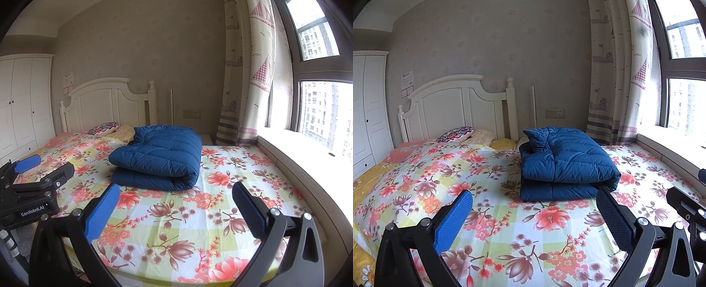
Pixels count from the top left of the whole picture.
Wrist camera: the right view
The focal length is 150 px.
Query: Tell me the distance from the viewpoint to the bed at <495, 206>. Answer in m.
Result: 0.351 m
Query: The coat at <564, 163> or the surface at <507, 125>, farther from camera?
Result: the surface at <507, 125>
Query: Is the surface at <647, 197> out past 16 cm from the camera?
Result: yes
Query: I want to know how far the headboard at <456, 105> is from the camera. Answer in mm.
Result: 1294 mm
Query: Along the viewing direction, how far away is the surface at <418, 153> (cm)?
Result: 58.1 cm
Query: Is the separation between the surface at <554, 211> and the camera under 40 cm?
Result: yes
